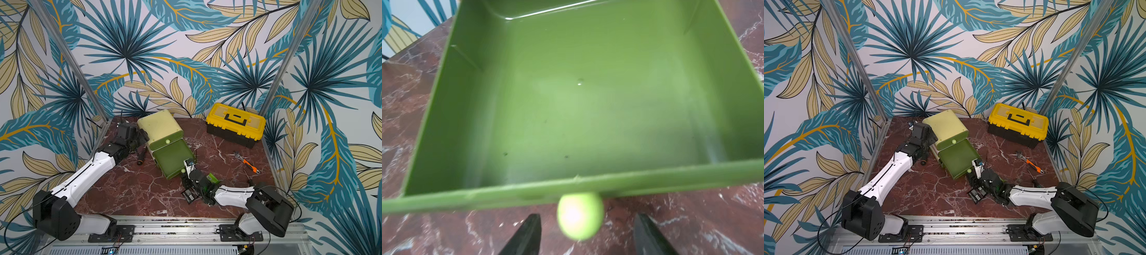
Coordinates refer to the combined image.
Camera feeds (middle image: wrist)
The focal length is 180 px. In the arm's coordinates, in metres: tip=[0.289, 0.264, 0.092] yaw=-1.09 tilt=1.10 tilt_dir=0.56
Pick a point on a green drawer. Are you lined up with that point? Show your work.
Green drawer: pixel (584, 90)
Where the gripper would land if it went straight down: (587, 222)
Gap right in the picture ≈ -0.003 m
Gap up in the picture ≈ 0.093 m
Picture right, in the arm's axes = (cos(yaw), sin(yaw)) = (cos(-1.09), sin(-1.09)) = (0.462, -0.887)
Picture up, in the arm's axes = (-sin(yaw), cos(yaw)) = (0.887, 0.462)
Move = gap right * picture right + gap up * picture up = -0.003 * (0.462, -0.887) + 0.093 * (0.887, 0.462) = (0.081, 0.046) m
Goal = tip + move = (0.289, 0.264) + (0.081, 0.046) = (0.370, 0.310) m
Distance to move = sqrt(0.081^2 + 0.046^2) = 0.093 m
Lined up (within 0.02 m)? 0.093 >= 0.02, so no
